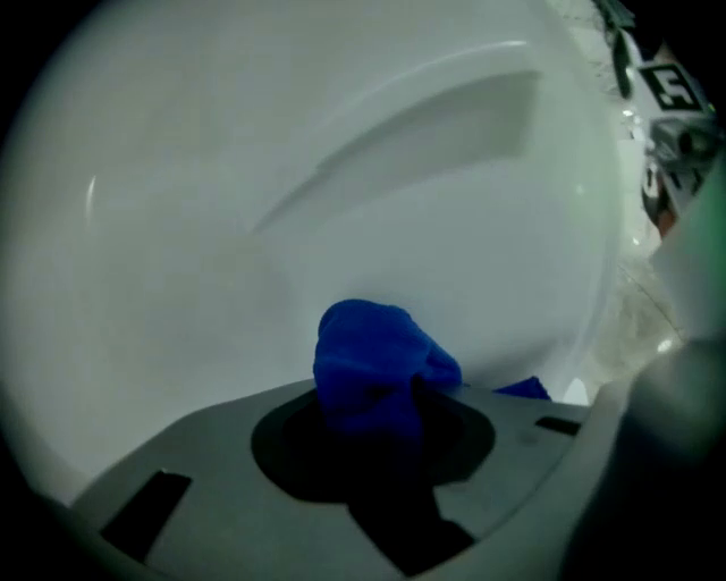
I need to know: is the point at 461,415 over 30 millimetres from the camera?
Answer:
yes
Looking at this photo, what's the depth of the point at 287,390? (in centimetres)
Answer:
8.7 centimetres
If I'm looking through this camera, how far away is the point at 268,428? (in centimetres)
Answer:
5.2 centimetres
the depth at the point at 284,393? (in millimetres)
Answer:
83 millimetres
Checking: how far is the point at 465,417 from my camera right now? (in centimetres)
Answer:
5.9 centimetres
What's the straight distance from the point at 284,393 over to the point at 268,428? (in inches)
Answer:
1.2 inches
